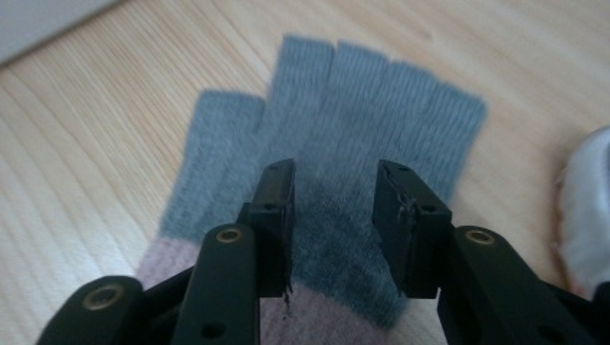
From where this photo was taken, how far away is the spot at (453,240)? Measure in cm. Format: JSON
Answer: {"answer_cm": 6.6}
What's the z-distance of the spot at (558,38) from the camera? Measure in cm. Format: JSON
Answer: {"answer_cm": 15.5}
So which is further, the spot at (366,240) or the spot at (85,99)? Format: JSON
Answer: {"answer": "spot at (85,99)"}
